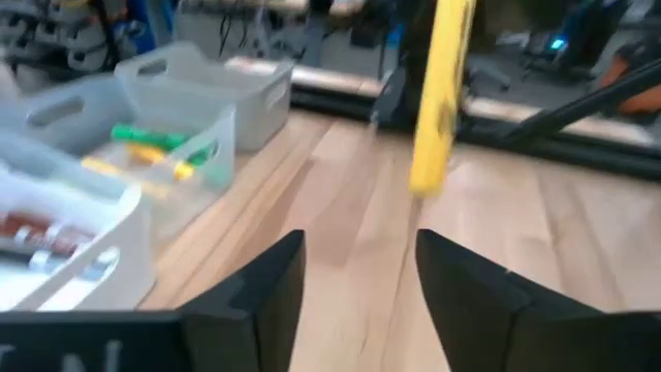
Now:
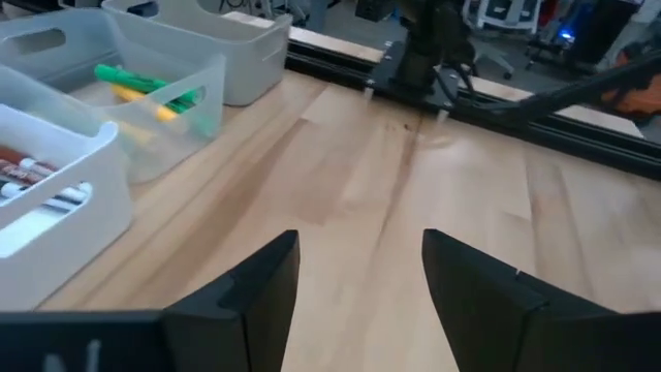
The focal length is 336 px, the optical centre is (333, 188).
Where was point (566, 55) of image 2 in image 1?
[560, 61]
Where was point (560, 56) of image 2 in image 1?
[554, 63]
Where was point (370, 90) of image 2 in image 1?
[374, 124]
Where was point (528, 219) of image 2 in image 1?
[547, 240]
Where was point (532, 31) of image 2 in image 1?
[524, 42]
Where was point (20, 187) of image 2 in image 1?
[50, 254]
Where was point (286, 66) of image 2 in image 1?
[291, 105]
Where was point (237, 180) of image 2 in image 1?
[254, 227]
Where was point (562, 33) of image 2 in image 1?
[554, 41]
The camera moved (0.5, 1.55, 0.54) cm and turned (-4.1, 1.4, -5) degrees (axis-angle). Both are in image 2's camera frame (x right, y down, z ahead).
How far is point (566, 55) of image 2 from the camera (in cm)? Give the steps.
Match in image 1: (560, 61)
Lens distortion: small
With the camera's turn undone = (560, 61) rotated by (4.1, -1.4, 5) degrees = (566, 56)
Disparity in y = 56 - 55 = 1 px, too small to triangulate
Depth ~ 312.6 cm
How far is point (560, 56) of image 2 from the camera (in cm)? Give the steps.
Match in image 1: (554, 63)
Lens distortion: small
With the camera's turn undone = (554, 63) rotated by (4.1, -1.4, 5) degrees = (559, 57)
Disparity in x = 559 - 560 = -1 px, too small to triangulate
Depth ~ 315.9 cm
